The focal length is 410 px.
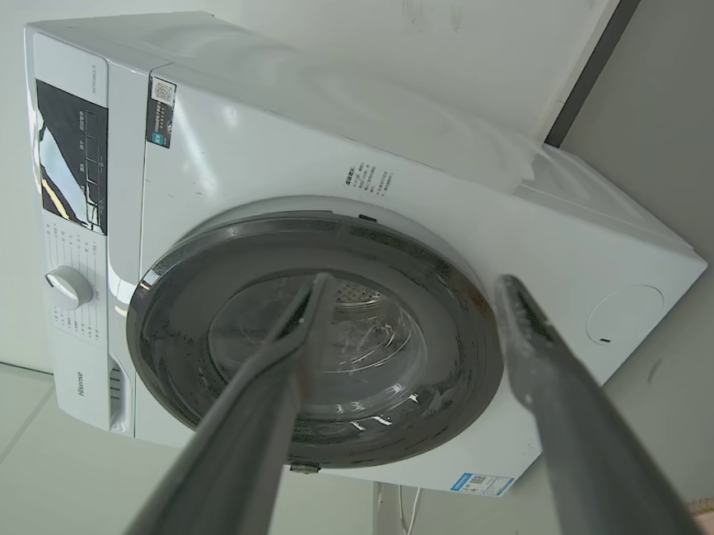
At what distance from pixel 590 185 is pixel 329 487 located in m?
1.342

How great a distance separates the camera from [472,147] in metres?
0.584

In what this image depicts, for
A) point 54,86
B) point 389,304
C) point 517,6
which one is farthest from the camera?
point 517,6

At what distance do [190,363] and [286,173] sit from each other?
1.004 ft

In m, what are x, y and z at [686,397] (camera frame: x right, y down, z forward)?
(0.450, 0.180, 0.505)

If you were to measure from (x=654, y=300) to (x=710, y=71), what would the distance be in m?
0.403

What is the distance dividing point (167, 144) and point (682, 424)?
0.723 metres

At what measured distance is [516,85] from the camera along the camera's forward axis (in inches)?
36.80

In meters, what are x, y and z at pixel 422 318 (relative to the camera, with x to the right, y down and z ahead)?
(0.083, 0.064, 0.510)

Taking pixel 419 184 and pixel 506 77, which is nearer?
pixel 419 184

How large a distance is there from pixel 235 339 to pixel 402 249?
30.1 cm

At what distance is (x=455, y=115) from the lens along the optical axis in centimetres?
79.0

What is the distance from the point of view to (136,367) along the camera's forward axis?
1.836ft

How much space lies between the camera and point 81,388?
661mm

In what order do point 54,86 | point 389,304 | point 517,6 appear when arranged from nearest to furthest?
1. point 54,86
2. point 389,304
3. point 517,6

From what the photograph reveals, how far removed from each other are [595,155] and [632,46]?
0.240 m

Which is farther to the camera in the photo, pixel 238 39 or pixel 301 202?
pixel 238 39

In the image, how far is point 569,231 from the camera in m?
0.467

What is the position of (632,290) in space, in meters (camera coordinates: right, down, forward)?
(0.374, 0.032, 0.513)

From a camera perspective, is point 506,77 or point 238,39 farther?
point 506,77

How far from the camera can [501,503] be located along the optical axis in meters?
0.867

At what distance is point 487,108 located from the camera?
38.25 inches

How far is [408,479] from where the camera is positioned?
78.0cm
